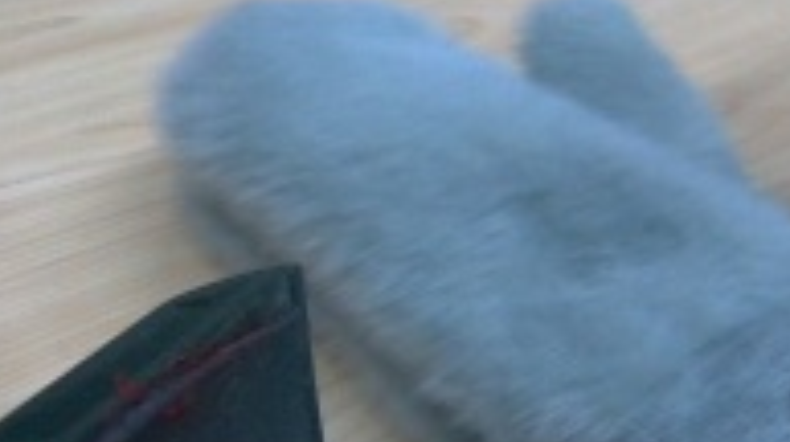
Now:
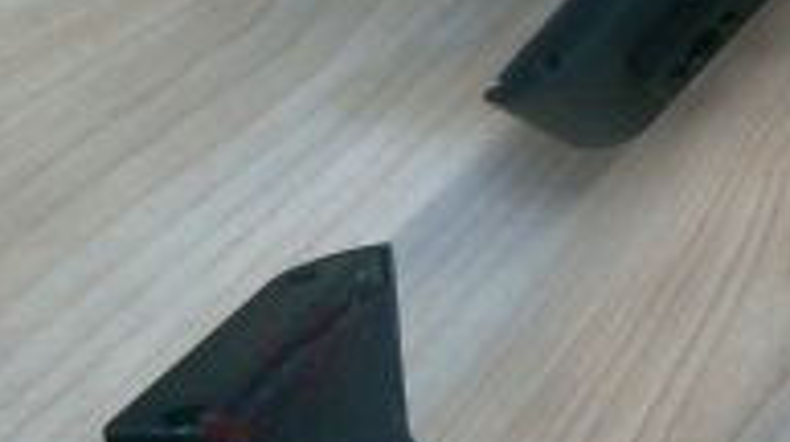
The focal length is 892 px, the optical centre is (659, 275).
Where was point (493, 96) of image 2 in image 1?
moved
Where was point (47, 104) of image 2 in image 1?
hidden
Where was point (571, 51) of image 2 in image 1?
moved
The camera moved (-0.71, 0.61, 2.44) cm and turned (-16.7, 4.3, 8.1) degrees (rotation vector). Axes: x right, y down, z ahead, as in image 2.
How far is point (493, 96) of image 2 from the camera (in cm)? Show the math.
In image 1: it moved, so can't triangulate
Estimated depth ≈ 13.0 cm
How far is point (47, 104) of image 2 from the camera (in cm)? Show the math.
In image 1: hidden, so can't triangulate
Estimated depth ≈ 17.3 cm
